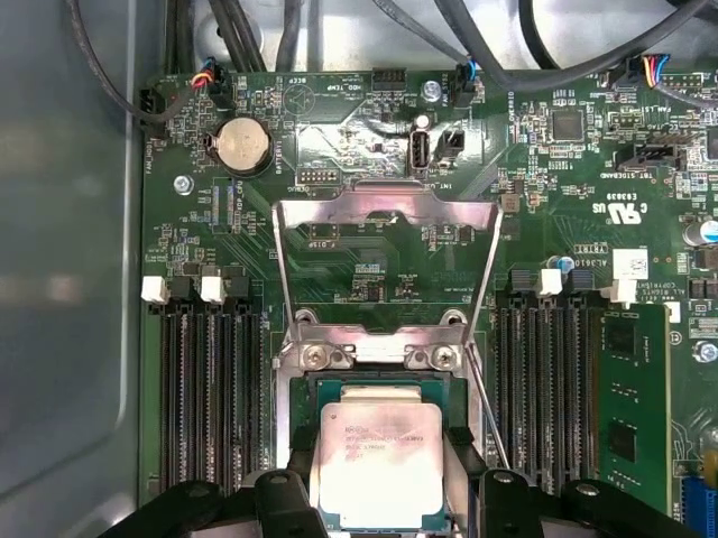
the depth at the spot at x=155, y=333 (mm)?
165 millimeters
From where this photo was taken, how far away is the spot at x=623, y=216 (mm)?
166 millimeters
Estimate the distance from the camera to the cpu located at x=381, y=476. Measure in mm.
155 millimeters
